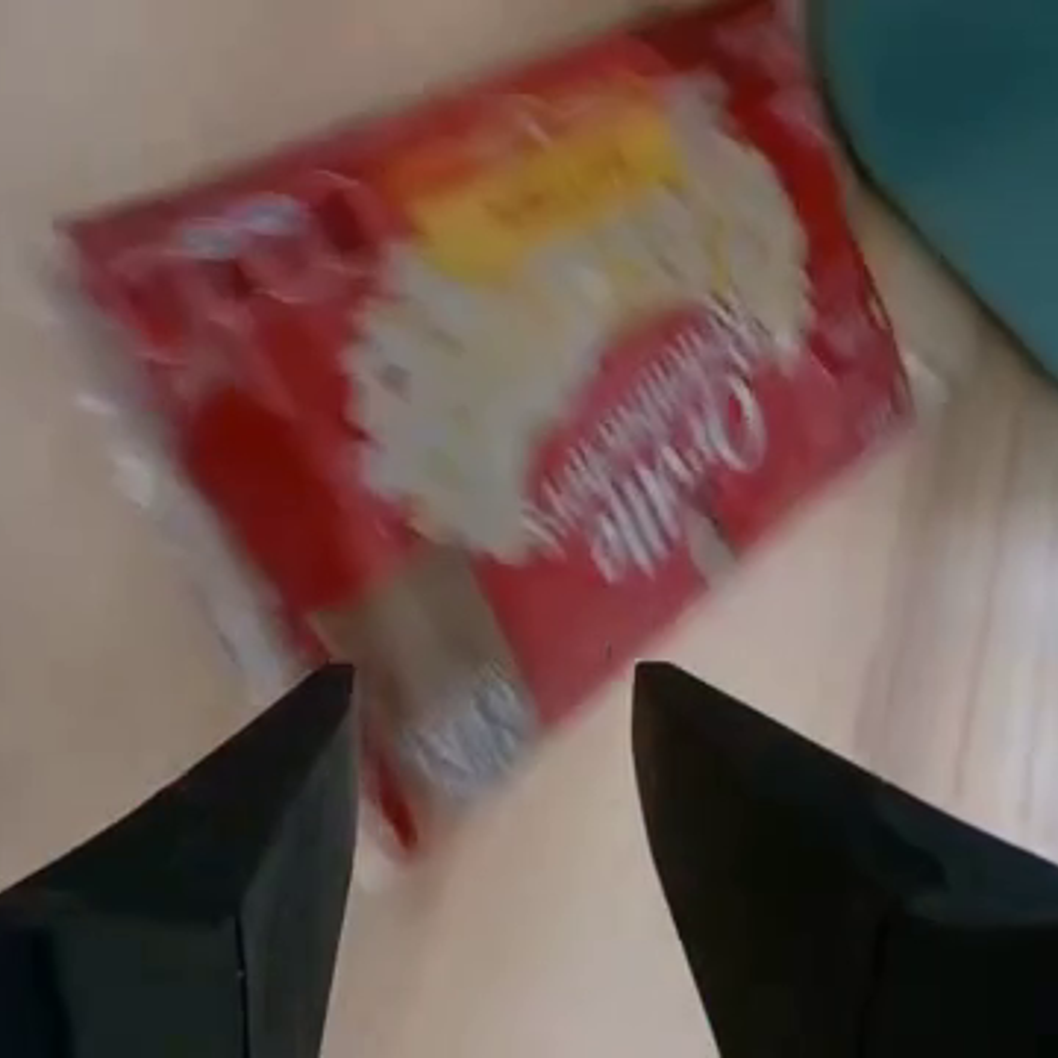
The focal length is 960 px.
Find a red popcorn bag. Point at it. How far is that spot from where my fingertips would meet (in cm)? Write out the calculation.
Where the fingertips would meet: at (509, 697), depth ≈ 10.9 cm
Red popcorn bag: at (504, 351), depth ≈ 15.4 cm
Ahead = object depth − fingertip depth = 15.4 − 10.9 = 4.5 cm
Right of the fingertips ≈ 0.4 cm
Down from the fingertips ≈ -4.8 cm
Straight-line distance = √(ahead² + right² + down²) = √(4.5² + 0.4² + (-4.8)²) = 6.6 cm
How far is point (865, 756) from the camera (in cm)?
23.2
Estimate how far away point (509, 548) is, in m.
0.153
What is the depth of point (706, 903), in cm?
8.6
